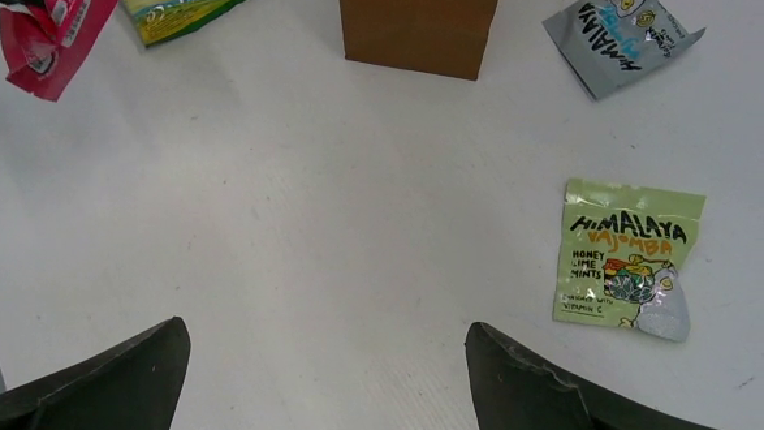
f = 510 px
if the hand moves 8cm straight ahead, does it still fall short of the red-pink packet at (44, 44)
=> yes
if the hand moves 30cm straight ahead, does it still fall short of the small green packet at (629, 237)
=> no
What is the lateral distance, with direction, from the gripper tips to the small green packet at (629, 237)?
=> Estimate: 202mm right.
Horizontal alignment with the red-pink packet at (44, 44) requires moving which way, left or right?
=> Left.
